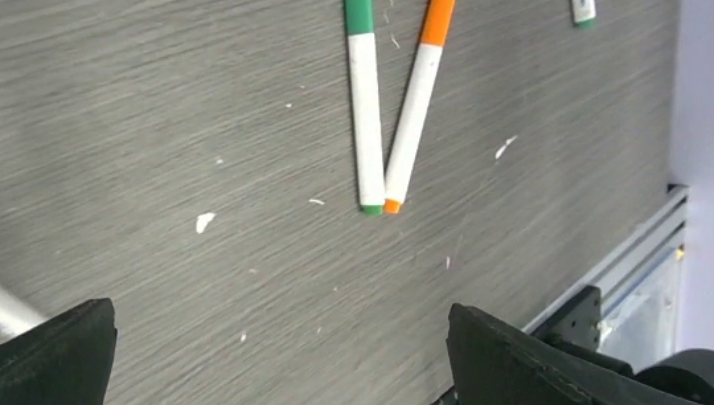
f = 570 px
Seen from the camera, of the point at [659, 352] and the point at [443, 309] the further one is the point at [659, 352].
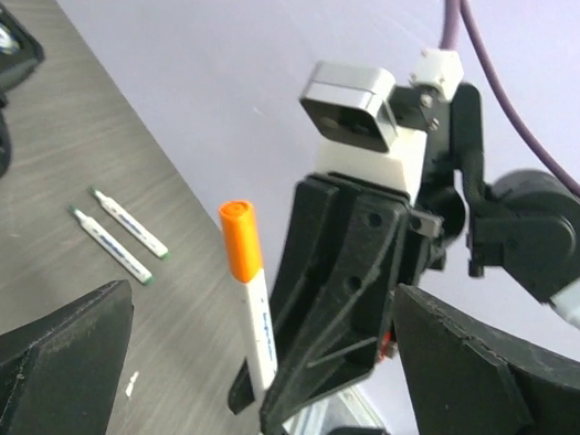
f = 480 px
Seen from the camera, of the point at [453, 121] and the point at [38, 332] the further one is the point at [453, 121].
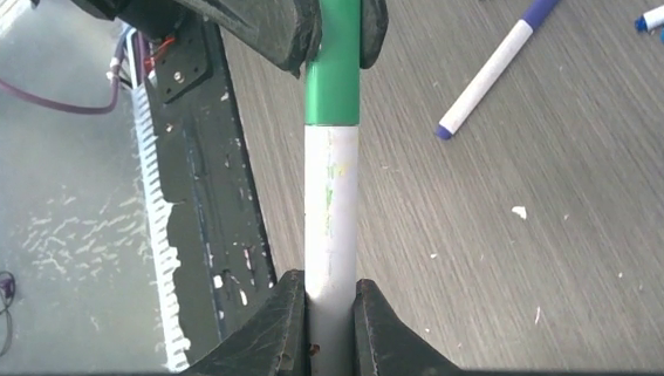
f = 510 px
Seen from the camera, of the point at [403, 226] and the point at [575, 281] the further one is the point at [403, 226].
